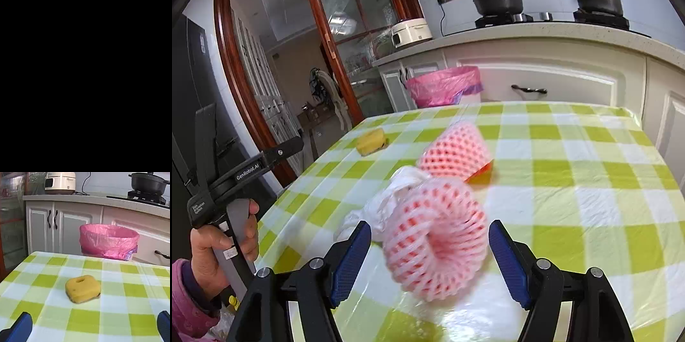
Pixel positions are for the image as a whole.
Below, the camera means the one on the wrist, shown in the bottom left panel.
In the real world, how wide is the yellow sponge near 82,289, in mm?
Close to 75mm.
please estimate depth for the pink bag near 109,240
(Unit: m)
Roughly 0.512m.
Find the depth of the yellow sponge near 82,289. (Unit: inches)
Roughly 12.1in from the viewpoint.
